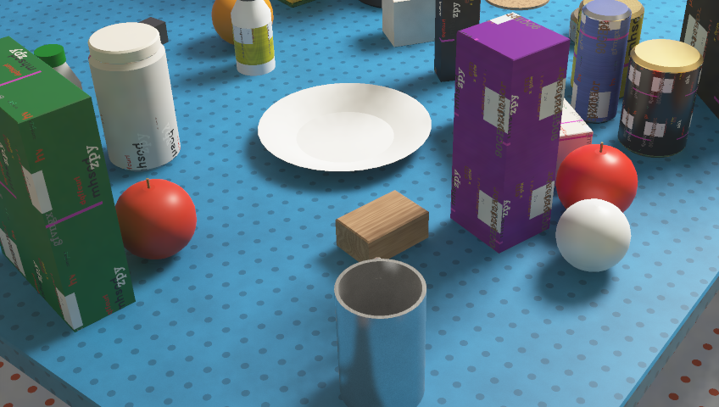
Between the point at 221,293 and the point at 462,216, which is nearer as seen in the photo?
the point at 221,293

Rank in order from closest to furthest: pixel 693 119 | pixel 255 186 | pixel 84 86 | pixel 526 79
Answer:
pixel 526 79 → pixel 255 186 → pixel 693 119 → pixel 84 86

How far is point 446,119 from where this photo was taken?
1.104 metres

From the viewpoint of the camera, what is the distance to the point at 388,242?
0.878 m

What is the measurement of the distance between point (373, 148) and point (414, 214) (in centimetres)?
17.4

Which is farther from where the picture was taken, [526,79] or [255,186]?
[255,186]

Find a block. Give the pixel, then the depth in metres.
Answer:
[382, 227], 0.877 metres

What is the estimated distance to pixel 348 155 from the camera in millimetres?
1037

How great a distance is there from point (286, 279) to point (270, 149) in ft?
0.653

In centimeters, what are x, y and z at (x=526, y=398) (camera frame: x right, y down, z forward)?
(13.3, 15.5, 74.3)

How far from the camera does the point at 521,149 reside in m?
0.838

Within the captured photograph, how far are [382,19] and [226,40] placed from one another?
216 mm

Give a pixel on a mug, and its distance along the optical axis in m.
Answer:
[378,342], 0.682 m

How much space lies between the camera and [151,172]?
3.370 feet

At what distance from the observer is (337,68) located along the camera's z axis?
1.218 metres

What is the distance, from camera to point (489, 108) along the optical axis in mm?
825

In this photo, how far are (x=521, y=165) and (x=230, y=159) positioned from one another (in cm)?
34.9

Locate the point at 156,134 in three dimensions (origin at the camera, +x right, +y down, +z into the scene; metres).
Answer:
(-0.217, -0.074, 1.005)

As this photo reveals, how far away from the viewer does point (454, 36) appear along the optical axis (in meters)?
1.145
